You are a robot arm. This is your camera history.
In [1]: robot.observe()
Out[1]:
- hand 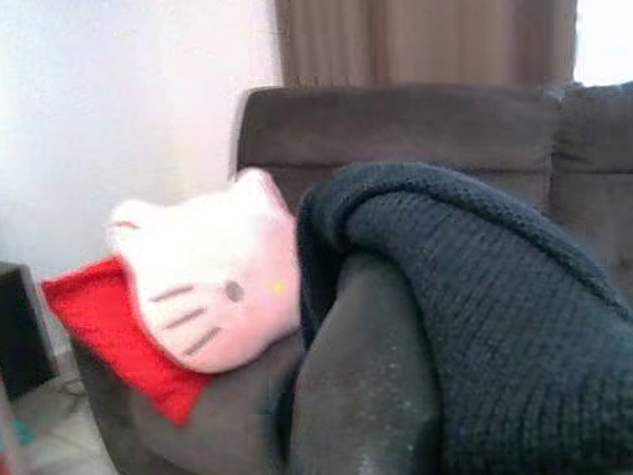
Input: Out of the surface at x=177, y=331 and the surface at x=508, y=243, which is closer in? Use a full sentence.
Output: Weighing the surface at x=177, y=331 against the surface at x=508, y=243 for camera distance, the nearer is the surface at x=508, y=243.
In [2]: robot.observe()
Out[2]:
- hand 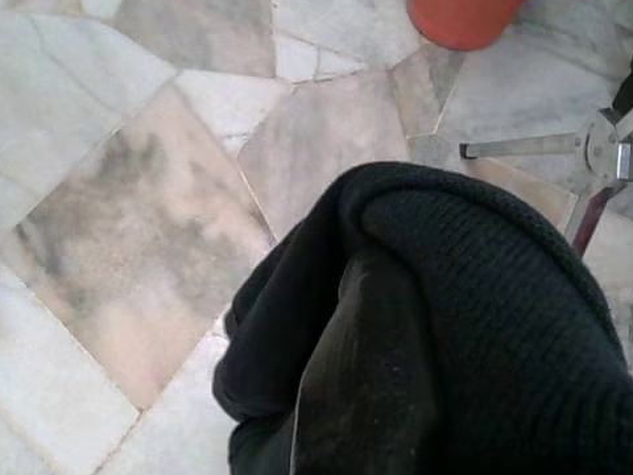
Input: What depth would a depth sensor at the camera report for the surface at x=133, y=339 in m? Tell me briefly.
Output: The surface at x=133, y=339 sits 0.682 meters from the camera.
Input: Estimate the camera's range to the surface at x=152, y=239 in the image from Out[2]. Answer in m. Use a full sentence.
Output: The surface at x=152, y=239 in the image from Out[2] is at a depth of 0.741 meters.
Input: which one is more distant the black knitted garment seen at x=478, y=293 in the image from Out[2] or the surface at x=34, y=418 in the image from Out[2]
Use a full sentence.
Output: Measured from the camera, the farther of the black knitted garment seen at x=478, y=293 in the image from Out[2] and the surface at x=34, y=418 in the image from Out[2] is the surface at x=34, y=418 in the image from Out[2].
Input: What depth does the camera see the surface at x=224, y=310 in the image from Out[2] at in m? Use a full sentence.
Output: The surface at x=224, y=310 in the image from Out[2] lies at roughly 0.708 meters from the camera.
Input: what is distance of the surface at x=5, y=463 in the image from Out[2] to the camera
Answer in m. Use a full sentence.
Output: The depth at the surface at x=5, y=463 in the image from Out[2] is 0.614 meters.
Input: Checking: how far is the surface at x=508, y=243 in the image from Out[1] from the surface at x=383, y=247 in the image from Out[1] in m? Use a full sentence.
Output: The direct distance between the surface at x=508, y=243 in the image from Out[1] and the surface at x=383, y=247 in the image from Out[1] works out to 0.016 meters.
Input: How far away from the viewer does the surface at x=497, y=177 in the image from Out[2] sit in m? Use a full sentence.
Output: As far as I can tell, the surface at x=497, y=177 in the image from Out[2] is 0.835 meters from the camera.
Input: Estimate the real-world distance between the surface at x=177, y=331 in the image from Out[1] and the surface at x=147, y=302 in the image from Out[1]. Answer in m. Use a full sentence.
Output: Going straight from the surface at x=177, y=331 in the image from Out[1] to the surface at x=147, y=302 in the image from Out[1] covers 0.069 meters.
